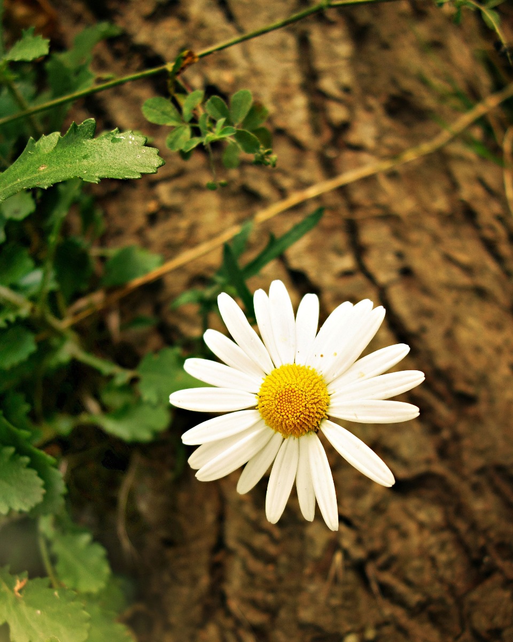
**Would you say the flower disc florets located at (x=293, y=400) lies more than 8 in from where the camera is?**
no

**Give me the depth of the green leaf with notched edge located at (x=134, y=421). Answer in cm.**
roughly 18.0 cm

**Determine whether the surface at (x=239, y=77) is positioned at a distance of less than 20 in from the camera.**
yes

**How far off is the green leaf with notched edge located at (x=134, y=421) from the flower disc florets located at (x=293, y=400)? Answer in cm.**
roughly 6.0 cm

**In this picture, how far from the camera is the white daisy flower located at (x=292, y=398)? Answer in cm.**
roughly 13.6 cm

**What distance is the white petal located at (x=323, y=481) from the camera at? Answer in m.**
roughly 0.135 m

